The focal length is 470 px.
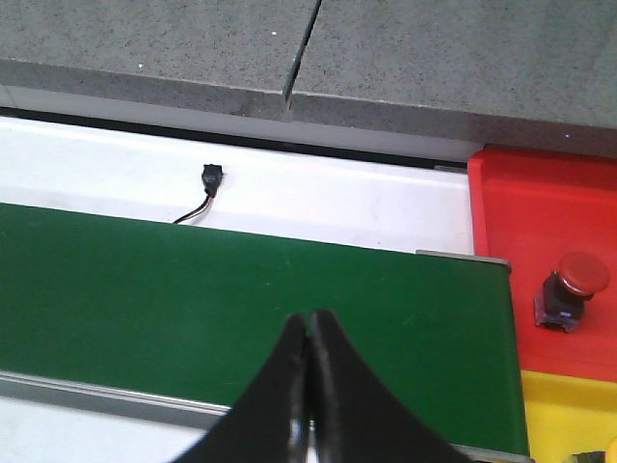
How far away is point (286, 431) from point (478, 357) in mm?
306

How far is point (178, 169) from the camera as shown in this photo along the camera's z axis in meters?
0.55

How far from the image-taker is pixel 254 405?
75 millimetres

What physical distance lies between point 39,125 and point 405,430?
0.64 metres

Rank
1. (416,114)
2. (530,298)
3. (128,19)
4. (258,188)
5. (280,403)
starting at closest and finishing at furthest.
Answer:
(280,403) → (530,298) → (416,114) → (258,188) → (128,19)

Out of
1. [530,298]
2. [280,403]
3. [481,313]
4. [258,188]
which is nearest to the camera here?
[280,403]

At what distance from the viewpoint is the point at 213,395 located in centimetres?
32.8

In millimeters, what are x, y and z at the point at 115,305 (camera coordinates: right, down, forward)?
(-153, 65, 370)

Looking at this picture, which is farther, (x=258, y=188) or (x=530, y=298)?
(x=258, y=188)

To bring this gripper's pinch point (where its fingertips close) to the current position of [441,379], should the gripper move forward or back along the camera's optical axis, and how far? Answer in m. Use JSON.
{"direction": "forward", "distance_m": 0.214}

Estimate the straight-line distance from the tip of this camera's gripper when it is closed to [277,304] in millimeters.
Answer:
255

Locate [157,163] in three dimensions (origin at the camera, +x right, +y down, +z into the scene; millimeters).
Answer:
(-179, -67, 550)

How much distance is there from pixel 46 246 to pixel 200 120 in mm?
232

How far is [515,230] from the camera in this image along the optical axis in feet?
1.59

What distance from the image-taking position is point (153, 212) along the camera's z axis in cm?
50.9

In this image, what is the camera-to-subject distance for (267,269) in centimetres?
38.8

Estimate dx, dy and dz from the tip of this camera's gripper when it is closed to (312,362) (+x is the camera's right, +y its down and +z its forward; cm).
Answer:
(0.0, -0.5, -2.7)

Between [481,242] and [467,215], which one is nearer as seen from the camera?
[481,242]

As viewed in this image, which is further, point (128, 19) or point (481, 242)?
point (128, 19)

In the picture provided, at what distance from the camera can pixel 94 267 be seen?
39.0 centimetres

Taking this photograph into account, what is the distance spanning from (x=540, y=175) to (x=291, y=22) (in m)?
0.33

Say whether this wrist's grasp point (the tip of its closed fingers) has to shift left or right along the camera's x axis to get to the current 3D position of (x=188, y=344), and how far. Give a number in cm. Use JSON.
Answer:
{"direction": "left", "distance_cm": 9.2}

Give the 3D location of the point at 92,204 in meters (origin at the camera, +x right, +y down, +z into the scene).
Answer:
(-0.238, -0.019, 0.515)

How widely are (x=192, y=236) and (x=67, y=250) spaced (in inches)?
4.05

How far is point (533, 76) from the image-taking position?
19.52 inches

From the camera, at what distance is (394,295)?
1.215 feet

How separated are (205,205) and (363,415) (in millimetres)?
459
